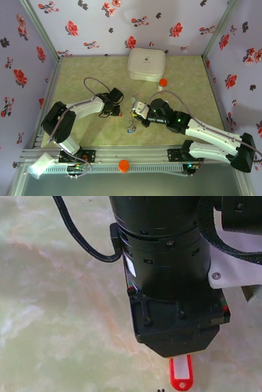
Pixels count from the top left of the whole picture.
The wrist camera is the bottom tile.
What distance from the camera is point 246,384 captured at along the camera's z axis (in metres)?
0.311

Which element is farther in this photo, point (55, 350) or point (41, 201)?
point (41, 201)

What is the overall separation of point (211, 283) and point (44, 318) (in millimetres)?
193

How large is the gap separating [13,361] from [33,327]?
0.039 m

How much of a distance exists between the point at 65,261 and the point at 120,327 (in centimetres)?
10.8

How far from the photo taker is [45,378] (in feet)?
0.997

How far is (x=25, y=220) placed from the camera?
1.399ft

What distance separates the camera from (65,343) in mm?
327

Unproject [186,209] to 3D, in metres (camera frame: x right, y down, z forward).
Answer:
(0.028, -0.042, 0.166)

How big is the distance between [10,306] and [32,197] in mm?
175

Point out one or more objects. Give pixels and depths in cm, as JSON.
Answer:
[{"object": "red tag", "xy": [181, 373], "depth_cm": 29.6}, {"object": "table", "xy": [38, 330], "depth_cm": 33.4}]

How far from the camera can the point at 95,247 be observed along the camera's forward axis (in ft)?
1.336

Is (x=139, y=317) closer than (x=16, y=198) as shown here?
Yes

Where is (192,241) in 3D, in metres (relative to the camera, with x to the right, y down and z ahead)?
(0.035, -0.030, 0.185)

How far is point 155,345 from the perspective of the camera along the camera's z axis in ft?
0.814

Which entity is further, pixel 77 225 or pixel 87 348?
pixel 77 225

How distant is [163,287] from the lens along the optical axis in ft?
0.695

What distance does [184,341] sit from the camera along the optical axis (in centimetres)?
24.5
